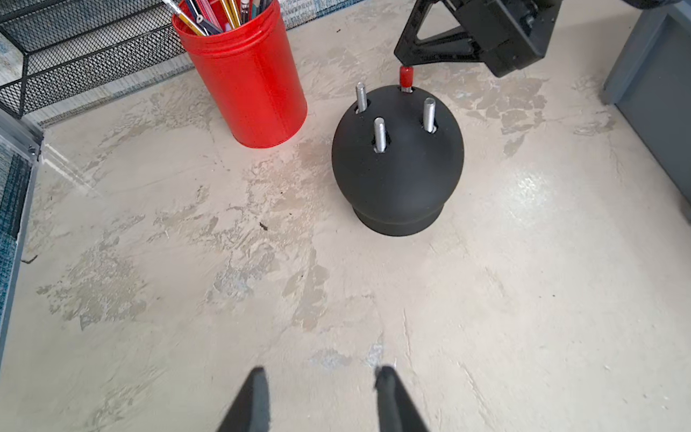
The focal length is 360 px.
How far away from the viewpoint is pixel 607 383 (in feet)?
0.935

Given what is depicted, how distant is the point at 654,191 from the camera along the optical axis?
34.8cm

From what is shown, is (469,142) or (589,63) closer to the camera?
(469,142)

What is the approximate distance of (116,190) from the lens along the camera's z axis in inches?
17.24

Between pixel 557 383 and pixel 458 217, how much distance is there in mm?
144

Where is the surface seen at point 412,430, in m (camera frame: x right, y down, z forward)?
(0.013, 0.040, 0.077)

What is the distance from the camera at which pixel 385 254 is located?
352mm

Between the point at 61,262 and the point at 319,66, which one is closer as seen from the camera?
the point at 61,262

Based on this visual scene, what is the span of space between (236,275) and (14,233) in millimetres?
380

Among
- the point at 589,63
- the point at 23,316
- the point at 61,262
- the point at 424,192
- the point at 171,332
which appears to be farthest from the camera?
the point at 589,63

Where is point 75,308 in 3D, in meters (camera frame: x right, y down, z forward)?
(-0.282, 0.089, 0.369)

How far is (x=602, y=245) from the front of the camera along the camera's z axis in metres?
0.331

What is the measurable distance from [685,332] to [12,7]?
0.759m

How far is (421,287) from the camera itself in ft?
1.096

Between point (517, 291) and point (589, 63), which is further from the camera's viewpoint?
point (589, 63)

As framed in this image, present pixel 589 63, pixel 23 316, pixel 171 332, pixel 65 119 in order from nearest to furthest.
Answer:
pixel 171 332 → pixel 23 316 → pixel 589 63 → pixel 65 119

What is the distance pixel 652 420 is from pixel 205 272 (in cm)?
37.3

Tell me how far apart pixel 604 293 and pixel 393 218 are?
17.9 centimetres

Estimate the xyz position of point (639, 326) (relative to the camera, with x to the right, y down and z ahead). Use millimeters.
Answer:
(224, 77, 299)

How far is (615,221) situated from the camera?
0.339 metres

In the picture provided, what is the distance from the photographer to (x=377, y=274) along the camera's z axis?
0.344 metres

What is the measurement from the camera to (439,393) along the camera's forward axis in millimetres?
295

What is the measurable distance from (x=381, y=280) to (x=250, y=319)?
4.96 inches
